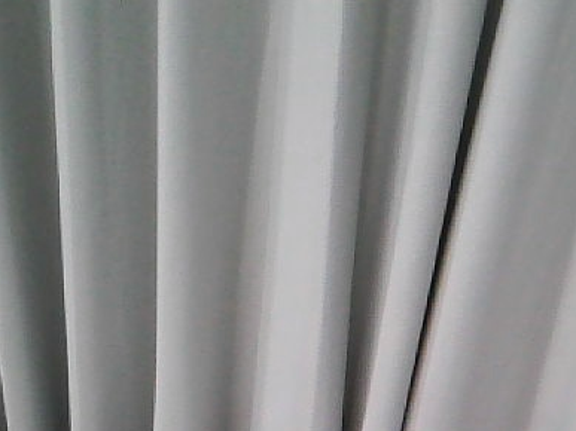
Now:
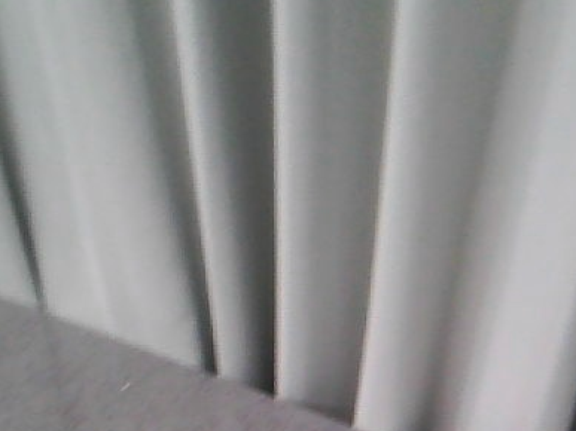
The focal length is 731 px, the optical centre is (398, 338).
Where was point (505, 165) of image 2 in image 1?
[248, 216]
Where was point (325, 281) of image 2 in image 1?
[109, 341]
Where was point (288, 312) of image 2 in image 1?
[75, 374]
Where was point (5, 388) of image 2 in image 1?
out of view
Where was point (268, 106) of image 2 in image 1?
[41, 193]
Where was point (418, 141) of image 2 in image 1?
[174, 199]
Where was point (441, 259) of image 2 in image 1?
[209, 300]
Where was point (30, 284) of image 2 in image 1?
out of view
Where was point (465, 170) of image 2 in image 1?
[217, 223]
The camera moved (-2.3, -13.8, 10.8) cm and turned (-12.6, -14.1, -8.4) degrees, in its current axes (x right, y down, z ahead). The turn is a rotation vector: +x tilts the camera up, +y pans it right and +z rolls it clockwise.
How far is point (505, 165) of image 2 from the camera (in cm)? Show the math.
In image 1: (248, 216)
Lens distortion: small
Without the rotation = (248, 216) rotated by (12.6, 14.1, 8.4) degrees = (459, 36)
Parallax in y = 36 − 165 = -129 px
Pixels from centre = 36 − 338 = -302 px
Depth = (focal length × move down − pixels from centre × move ahead) ÷ parallax = (731 × (-13.8) − (-302) × 10.8) ÷ (-129) = (-10087.8 − (-3261.6)) ÷ (-129) = -6826.2 ÷ (-129) = 52.9 cm
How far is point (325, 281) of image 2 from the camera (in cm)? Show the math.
In image 1: (109, 341)
Lens distortion: small
Without the rotation = (109, 341) rotated by (12.6, 14.1, 8.4) degrees = (311, 154)
Parallax in y = 154 − 281 = -127 px
Pixels from centre = 154 − 338 = -184 px
Depth = (focal length × move down − pixels from centre × move ahead) ÷ parallax = (731 × (-13.8) − (-184) × 10.8) ÷ (-127) = (-10087.8 − (-1987.2)) ÷ (-127) = -8100.6 ÷ (-127) = 63.8 cm
